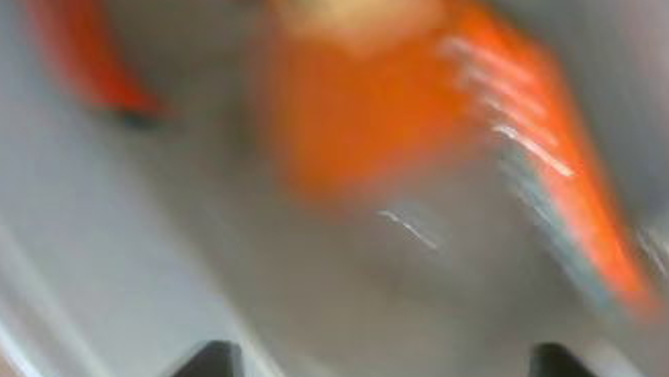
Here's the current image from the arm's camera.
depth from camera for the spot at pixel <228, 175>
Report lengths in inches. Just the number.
9.8
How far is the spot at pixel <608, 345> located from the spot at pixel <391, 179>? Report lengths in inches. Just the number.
4.8
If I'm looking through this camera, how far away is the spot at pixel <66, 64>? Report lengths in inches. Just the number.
9.1
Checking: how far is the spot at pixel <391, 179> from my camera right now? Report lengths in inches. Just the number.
10.0
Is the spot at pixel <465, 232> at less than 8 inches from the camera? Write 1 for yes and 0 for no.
0
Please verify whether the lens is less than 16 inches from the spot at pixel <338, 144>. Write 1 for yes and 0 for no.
1
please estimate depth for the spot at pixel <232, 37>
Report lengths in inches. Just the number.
9.2
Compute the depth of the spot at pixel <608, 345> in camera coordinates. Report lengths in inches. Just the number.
11.1
